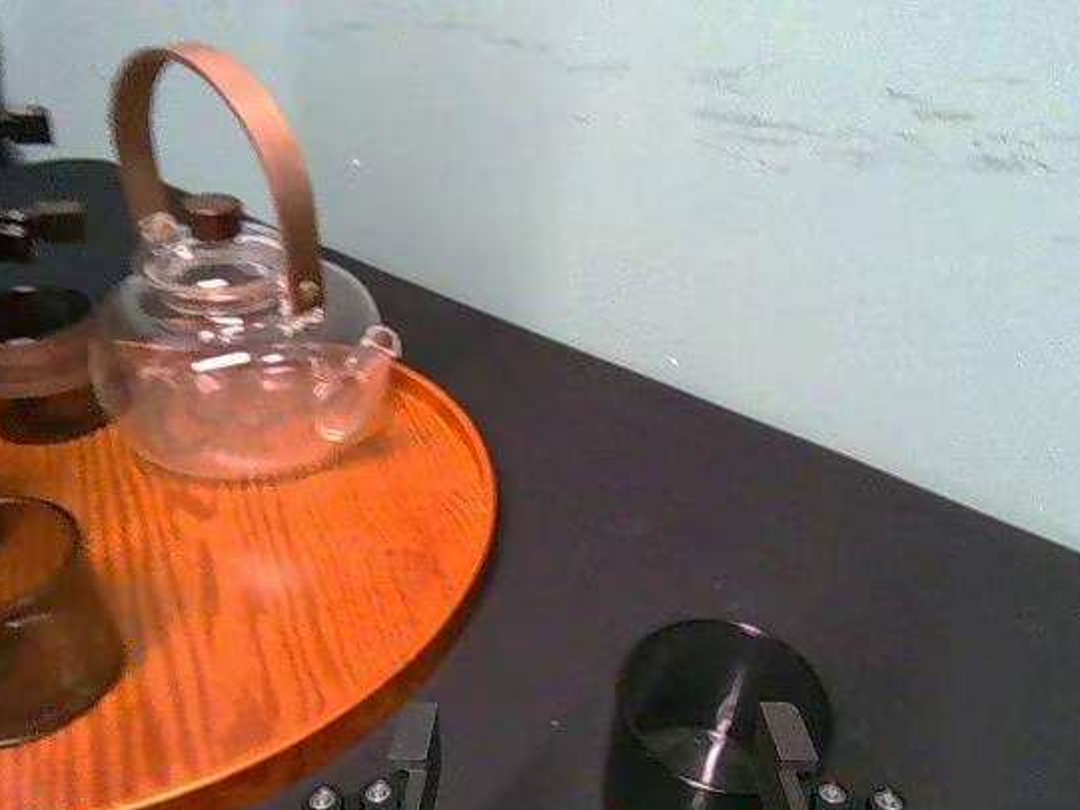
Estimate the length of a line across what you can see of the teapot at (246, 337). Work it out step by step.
True size ≈ 16.8 cm
Edges: (234, 477), (269, 93)
Apparent size = √((269 - 234)² + (477 - 93)²) = 386 px
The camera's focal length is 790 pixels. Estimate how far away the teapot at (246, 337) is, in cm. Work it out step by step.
Distance = focal length · true size / apparent size = 790 · 16.8 / 386 = 34.4 cm
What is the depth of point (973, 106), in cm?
34.5
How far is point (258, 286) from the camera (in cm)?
35.3
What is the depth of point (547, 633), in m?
0.32
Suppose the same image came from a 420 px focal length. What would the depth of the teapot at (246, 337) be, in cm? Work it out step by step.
Distance = focal length · true size / apparent size = 420 · 16.8 / 386 = 18.3 cm
